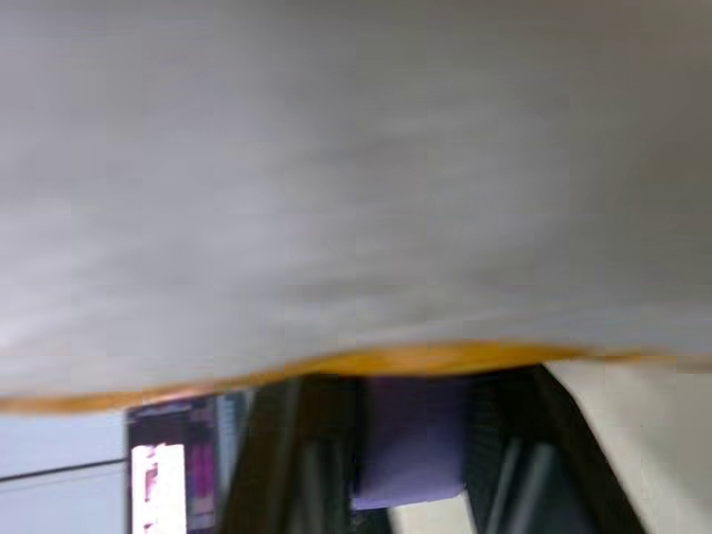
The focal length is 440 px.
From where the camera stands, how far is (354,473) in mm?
70

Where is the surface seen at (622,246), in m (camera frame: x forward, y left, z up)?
(0.046, -0.028, 0.002)

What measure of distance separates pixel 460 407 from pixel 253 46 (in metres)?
0.055

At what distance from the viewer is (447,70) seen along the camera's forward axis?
3.8 cm

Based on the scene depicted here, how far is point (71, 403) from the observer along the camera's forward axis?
0.065 meters

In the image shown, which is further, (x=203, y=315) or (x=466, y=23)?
(x=203, y=315)

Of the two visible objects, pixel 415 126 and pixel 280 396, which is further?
pixel 280 396

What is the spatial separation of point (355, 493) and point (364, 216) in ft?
0.158

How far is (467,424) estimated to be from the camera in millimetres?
68

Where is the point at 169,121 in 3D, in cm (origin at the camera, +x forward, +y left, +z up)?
(4.2, 1.8, 1.4)

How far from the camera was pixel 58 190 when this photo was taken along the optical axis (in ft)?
0.142

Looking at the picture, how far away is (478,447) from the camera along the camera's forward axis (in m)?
0.069

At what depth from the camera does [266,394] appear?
65 millimetres

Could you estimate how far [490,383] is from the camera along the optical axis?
66 mm

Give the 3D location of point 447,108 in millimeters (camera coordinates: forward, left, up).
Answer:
(39, -8, 14)

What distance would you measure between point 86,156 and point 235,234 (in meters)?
0.016

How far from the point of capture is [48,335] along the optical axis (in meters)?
0.050

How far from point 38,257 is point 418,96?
42mm

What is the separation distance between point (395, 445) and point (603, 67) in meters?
0.058

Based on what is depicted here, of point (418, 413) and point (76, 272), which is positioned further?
point (418, 413)
